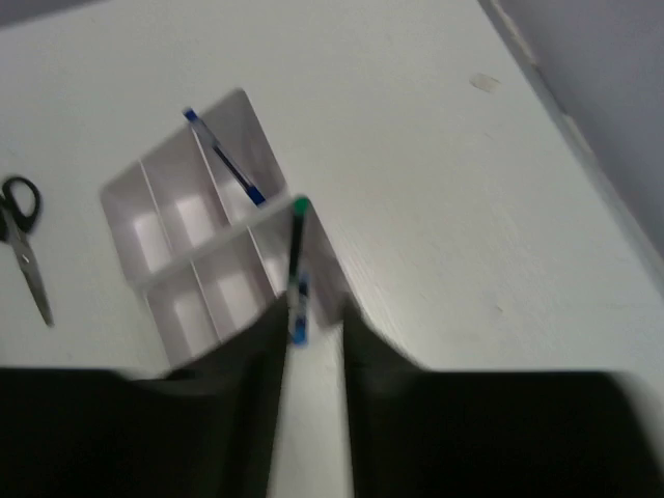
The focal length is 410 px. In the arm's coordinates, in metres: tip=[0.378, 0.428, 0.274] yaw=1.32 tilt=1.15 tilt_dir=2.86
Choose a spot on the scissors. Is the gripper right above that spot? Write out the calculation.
Scissors: at (17, 223)
Where the gripper would land: (309, 339)
Error right in the picture ≈ -0.290 m
Error up in the picture ≈ 0.107 m
Picture right, in the arm's axes = (cos(yaw), sin(yaw)) = (cos(1.32), sin(1.32)) = (0.248, 0.969)
Picture up, in the arm's axes = (-sin(yaw), cos(yaw)) = (-0.969, 0.248)
Move = error right * picture right + error up * picture up = -0.290 * (0.248, 0.969) + 0.107 * (-0.969, 0.248) = (-0.176, -0.254) m
Target = tip + move = (0.378, 0.428) + (-0.176, -0.254) = (0.202, 0.174) m
Distance to move = sqrt((-0.176)^2 + (-0.254)^2) = 0.309 m
Lined up (within 0.02 m)? 0.309 >= 0.02, so no
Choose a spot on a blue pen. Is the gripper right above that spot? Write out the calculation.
Blue pen: at (199, 127)
Where the gripper would land: (309, 339)
Error right in the picture ≈ -0.088 m
Error up in the picture ≈ 0.150 m
Picture right, in the arm's axes = (cos(yaw), sin(yaw)) = (cos(1.32), sin(1.32)) = (0.248, 0.969)
Picture up, in the arm's axes = (-sin(yaw), cos(yaw)) = (-0.969, 0.248)
Move = error right * picture right + error up * picture up = -0.088 * (0.248, 0.969) + 0.150 * (-0.969, 0.248) = (-0.167, -0.048) m
Target = tip + move = (0.378, 0.428) + (-0.167, -0.048) = (0.211, 0.380) m
Distance to move = sqrt((-0.167)^2 + (-0.048)^2) = 0.174 m
Lined up (within 0.02 m)? 0.174 >= 0.02, so no
